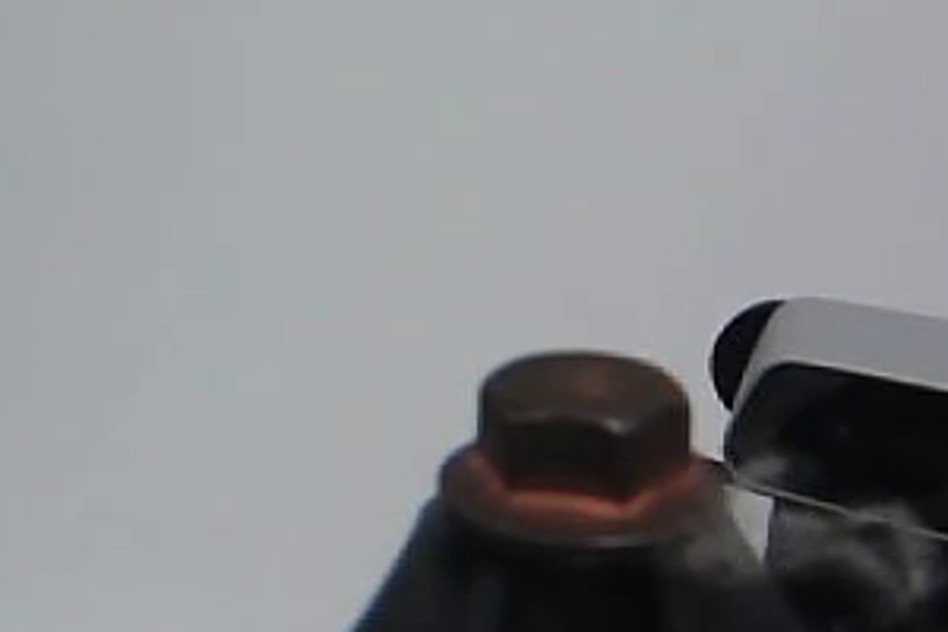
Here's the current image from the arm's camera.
**Roughly how long would you say the bolt is? (Unit: millimetres)**
15 mm

**The bolt is how far from the camera? (Unit: millimetres)**
102 mm

